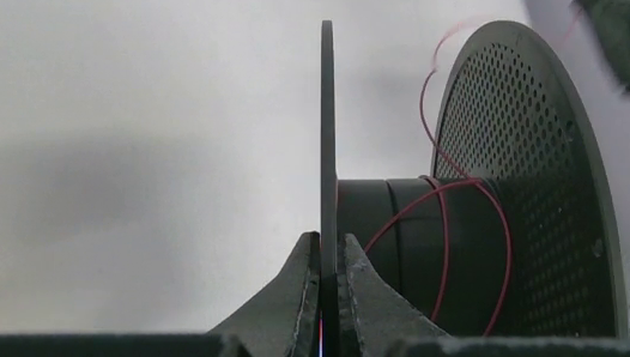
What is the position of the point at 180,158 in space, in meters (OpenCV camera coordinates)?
(-0.101, -0.015, 0.396)

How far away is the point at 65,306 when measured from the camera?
0.328 m

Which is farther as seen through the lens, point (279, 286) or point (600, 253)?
point (600, 253)

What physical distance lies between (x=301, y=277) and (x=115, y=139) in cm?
29.9

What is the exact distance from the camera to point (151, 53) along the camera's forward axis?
15.71 inches

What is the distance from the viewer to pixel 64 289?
329mm

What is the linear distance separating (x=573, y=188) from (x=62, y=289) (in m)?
0.303

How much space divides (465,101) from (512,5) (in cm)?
66.0

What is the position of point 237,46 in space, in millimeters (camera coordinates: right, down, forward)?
(-66, -113, 449)

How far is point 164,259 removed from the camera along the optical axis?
0.372 metres

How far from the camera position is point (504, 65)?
17.8 cm

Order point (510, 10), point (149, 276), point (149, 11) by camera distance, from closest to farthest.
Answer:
point (149, 276), point (149, 11), point (510, 10)

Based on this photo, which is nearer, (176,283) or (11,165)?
(11,165)

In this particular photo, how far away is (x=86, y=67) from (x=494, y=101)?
290 mm

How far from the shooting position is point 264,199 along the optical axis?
0.435 metres

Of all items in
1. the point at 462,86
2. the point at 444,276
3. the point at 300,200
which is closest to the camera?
the point at 444,276

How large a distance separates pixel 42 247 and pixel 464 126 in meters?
0.263

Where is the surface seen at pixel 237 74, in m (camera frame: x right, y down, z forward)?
(-0.065, -0.087, 0.443)

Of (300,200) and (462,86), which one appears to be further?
(300,200)

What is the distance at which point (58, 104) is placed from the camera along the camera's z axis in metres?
0.350

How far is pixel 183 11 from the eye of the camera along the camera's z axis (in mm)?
424

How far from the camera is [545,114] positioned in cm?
15.1

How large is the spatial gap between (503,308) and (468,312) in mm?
12
